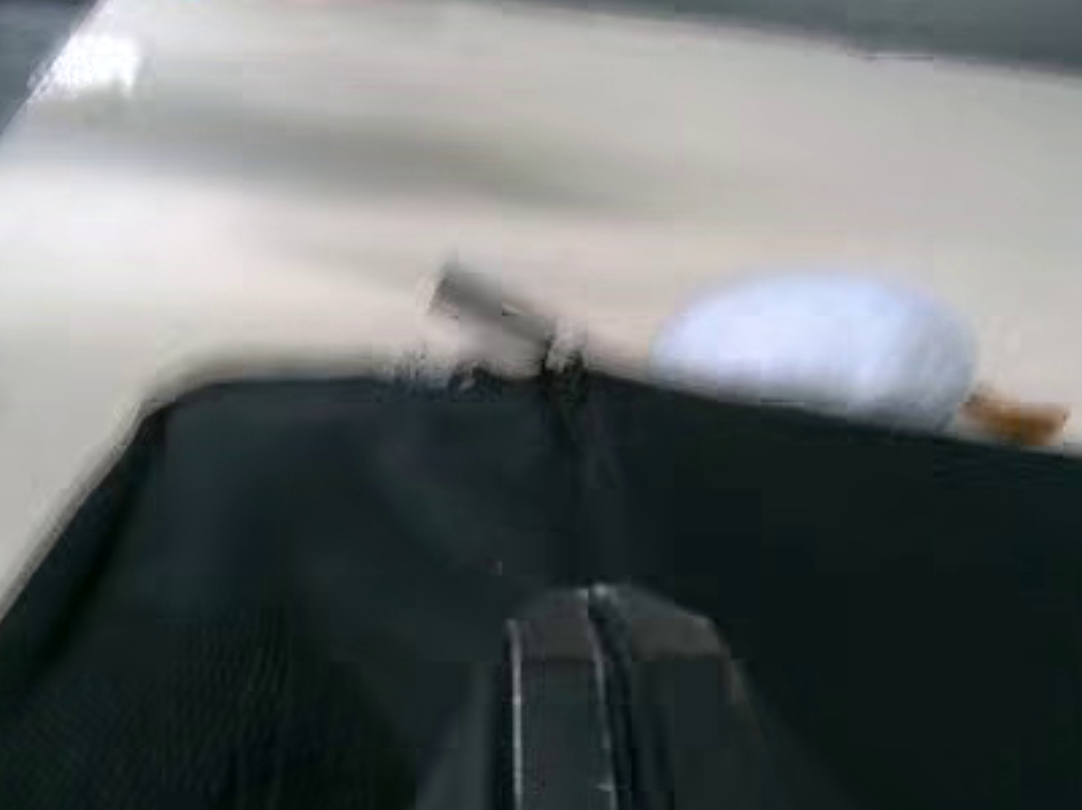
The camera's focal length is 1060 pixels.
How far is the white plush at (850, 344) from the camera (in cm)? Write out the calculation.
Physical size ≈ 7.7 cm
Endpoints: (676, 318), (975, 363)
Size in the image = √((975 - 676)² + (363 - 318)²) = 302 px
Depth = focal length × physical size / size in the image = 1060 × 7.7 / 302 = 27.0 cm
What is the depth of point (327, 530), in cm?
19.7
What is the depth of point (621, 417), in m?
0.224
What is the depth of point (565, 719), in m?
0.072
